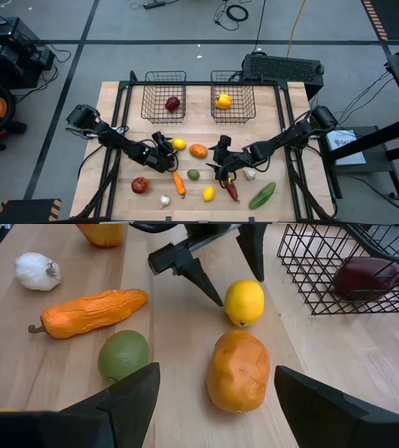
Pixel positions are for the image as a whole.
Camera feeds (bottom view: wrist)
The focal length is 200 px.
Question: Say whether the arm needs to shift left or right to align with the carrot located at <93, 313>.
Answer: left

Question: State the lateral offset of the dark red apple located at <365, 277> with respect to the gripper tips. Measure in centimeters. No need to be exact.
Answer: right: 23 centimeters

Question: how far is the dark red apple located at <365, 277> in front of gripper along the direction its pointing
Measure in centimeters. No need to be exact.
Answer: 22 centimeters

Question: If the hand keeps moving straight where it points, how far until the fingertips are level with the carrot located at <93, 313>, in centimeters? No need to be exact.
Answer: 13 centimeters

